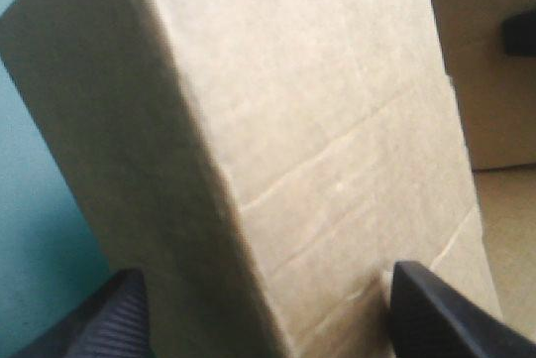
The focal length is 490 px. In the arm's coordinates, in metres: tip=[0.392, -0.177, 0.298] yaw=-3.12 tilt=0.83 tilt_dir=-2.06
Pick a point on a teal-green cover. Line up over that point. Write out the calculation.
Teal-green cover: at (10, 206)
Where the gripper would land: (270, 299)
Gap right in the image ≈ -0.059 m
Gap up in the image ≈ 0.073 m
Image right, in the arm's axes = (cos(yaw), sin(yaw)) = (cos(-3.12), sin(-3.12)) = (-1.000, -0.022)
Image up, in the arm's axes = (-sin(yaw), cos(yaw)) = (0.022, -1.000)
Move = gap right * image right + gap up * image up = -0.059 * (-1.000, -0.022) + 0.073 * (0.022, -1.000) = (0.061, -0.072) m
Target = tip + move = (0.392, -0.177) + (0.061, -0.072) = (0.453, -0.249) m
Length of the move = sqrt(0.061^2 + (-0.072)^2) = 0.094 m
Lined up to begin with (within 0.02 m)? 0.094 >= 0.02, so no
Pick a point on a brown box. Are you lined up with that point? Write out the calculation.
Brown box: at (317, 136)
Where the gripper would land: (270, 299)
Gap right in the image ≈ 0.000 m
Gap up in the image ≈ 0.034 m
Image right, in the arm's axes = (cos(yaw), sin(yaw)) = (cos(-3.12), sin(-3.12)) = (-1.000, -0.022)
Image up, in the arm's axes = (-sin(yaw), cos(yaw)) = (0.022, -1.000)
Move = gap right * image right + gap up * image up = 0.000 * (-1.000, -0.022) + 0.034 * (0.022, -1.000) = (0.001, -0.034) m
Target = tip + move = (0.392, -0.177) + (0.001, -0.034) = (0.393, -0.211) m
Length of the move = sqrt(0.001^2 + (-0.034)^2) = 0.034 m
Lined up (within 0.02 m)? 0.034 >= 0.02, so no
